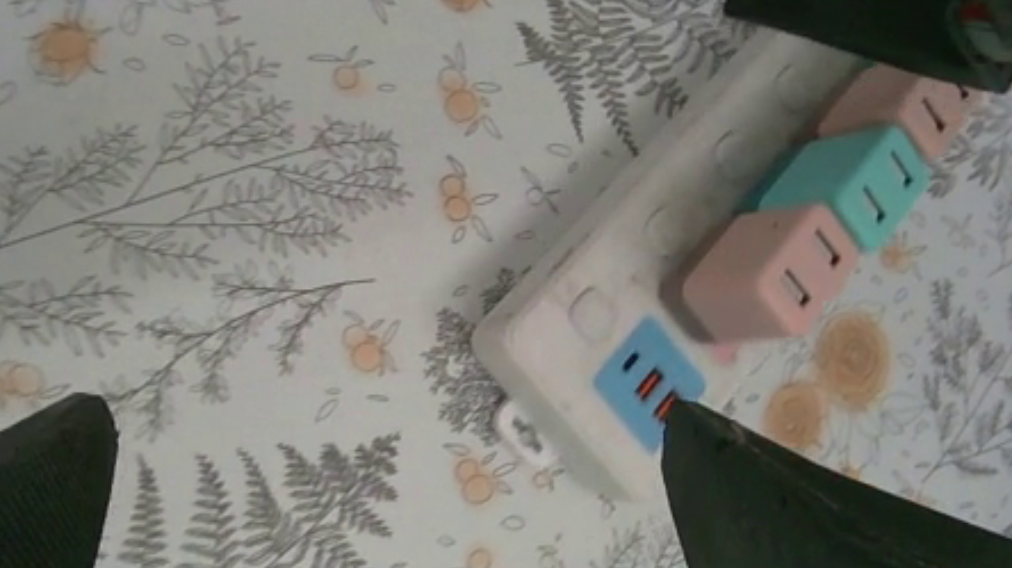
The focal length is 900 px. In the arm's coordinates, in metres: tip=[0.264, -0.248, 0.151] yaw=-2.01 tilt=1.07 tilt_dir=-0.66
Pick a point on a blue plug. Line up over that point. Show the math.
Blue plug: at (650, 391)
Where the gripper would land: (226, 431)
Offset right in the picture ~ 0.135 m
Offset up in the picture ~ 0.014 m
Picture right, in the arm's axes = (cos(yaw), sin(yaw)) = (cos(-2.01), sin(-2.01)) = (-0.425, -0.905)
Picture up, in the arm's axes = (-sin(yaw), cos(yaw)) = (0.905, -0.425)
Move = offset right * picture right + offset up * picture up = 0.135 * (-0.425, -0.905) + 0.014 * (0.905, -0.425) = (-0.045, -0.128) m
New position = tip + move = (0.264, -0.248) + (-0.045, -0.128) = (0.219, -0.376) m
Distance to move = sqrt((-0.045)**2 + (-0.128)**2) = 0.136 m
Lined up before the move (within 0.02 m)? 0.136 >= 0.02, so no
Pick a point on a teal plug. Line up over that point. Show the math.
Teal plug: at (858, 183)
Where the gripper would land: (226, 431)
Offset right in the picture ~ 0.175 m
Offset up in the picture ~ 0.074 m
Picture right, in the arm's axes = (cos(yaw), sin(yaw)) = (cos(-2.01), sin(-2.01)) = (-0.425, -0.905)
Picture up, in the arm's axes = (-sin(yaw), cos(yaw)) = (0.905, -0.425)
Move = offset right * picture right + offset up * picture up = 0.175 * (-0.425, -0.905) + 0.074 * (0.905, -0.425) = (-0.007, -0.190) m
New position = tip + move = (0.264, -0.248) + (-0.007, -0.190) = (0.257, -0.438) m
Distance to move = sqrt((-0.007)**2 + (-0.190)**2) = 0.190 m
Lined up before the move (within 0.02 m)? 0.190 >= 0.02, so no
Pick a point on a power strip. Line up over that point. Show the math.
Power strip: at (559, 325)
Where the gripper would land: (226, 431)
Offset right in the picture ~ 0.100 m
Offset up in the picture ~ 0.034 m
Picture right, in the arm's axes = (cos(yaw), sin(yaw)) = (cos(-2.01), sin(-2.01)) = (-0.425, -0.905)
Picture up, in the arm's axes = (-sin(yaw), cos(yaw)) = (0.905, -0.425)
Move = offset right * picture right + offset up * picture up = 0.100 * (-0.425, -0.905) + 0.034 * (0.905, -0.425) = (-0.012, -0.105) m
New position = tip + move = (0.264, -0.248) + (-0.012, -0.105) = (0.252, -0.353) m
Distance to move = sqrt((-0.012)**2 + (-0.105)**2) = 0.106 m
Lined up before the move (within 0.02 m)? 0.106 >= 0.02, so no
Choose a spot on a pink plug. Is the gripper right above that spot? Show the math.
Pink plug: at (769, 270)
Where the gripper would land: (226, 431)
Offset right in the picture ~ 0.142 m
Offset up in the picture ~ 0.046 m
Picture right, in the arm's axes = (cos(yaw), sin(yaw)) = (cos(-2.01), sin(-2.01)) = (-0.425, -0.905)
Picture up, in the arm's axes = (-sin(yaw), cos(yaw)) = (0.905, -0.425)
Move = offset right * picture right + offset up * picture up = 0.142 * (-0.425, -0.905) + 0.046 * (0.905, -0.425) = (-0.019, -0.148) m
New position = tip + move = (0.264, -0.248) + (-0.019, -0.148) = (0.245, -0.396) m
Distance to move = sqrt((-0.019)**2 + (-0.148)**2) = 0.149 m
Lined up (within 0.02 m)? 0.149 >= 0.02, so no
